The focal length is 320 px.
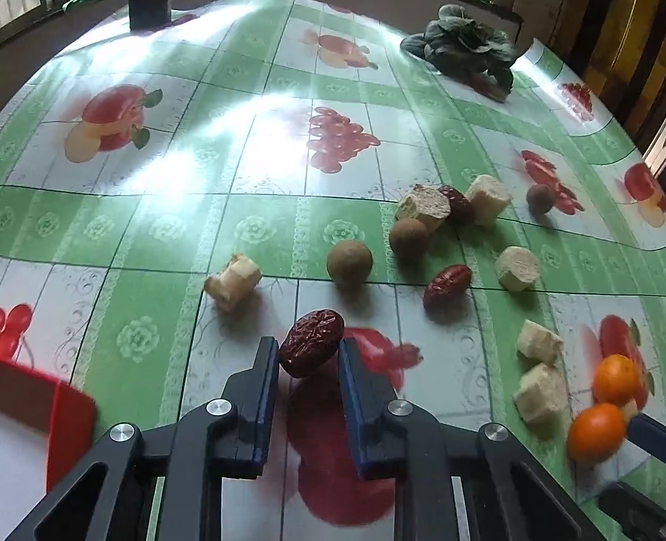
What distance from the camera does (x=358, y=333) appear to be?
146 millimetres

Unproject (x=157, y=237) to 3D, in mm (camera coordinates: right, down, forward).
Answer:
(-99, -19, 162)

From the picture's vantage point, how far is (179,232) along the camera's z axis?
0.166 metres

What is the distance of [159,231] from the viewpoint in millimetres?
165

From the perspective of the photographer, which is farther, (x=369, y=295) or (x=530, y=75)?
(x=530, y=75)

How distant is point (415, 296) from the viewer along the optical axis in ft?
0.529

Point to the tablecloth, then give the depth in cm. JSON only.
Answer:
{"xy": [186, 178], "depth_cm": 19.0}

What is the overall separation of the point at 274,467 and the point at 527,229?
22.2 centimetres

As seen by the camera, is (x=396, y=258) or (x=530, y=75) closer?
(x=396, y=258)

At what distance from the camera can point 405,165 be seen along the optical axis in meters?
0.221

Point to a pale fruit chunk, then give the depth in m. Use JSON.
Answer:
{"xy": [233, 280], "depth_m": 0.130}

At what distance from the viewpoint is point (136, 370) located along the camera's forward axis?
121 mm

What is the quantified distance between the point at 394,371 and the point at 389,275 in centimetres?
5.1

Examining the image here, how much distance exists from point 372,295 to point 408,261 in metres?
0.031

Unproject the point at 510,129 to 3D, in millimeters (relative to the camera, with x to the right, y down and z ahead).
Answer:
(207, -161, 302)

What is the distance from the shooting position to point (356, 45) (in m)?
0.354

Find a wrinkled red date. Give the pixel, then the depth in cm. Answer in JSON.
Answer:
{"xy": [312, 343], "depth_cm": 11.6}

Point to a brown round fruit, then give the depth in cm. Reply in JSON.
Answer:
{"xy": [348, 263], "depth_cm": 14.8}

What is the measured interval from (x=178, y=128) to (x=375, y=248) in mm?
181

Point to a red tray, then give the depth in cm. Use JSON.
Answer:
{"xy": [69, 420], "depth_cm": 8.1}

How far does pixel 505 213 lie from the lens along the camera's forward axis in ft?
0.692

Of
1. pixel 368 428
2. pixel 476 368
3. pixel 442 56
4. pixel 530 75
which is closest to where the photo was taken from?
pixel 368 428
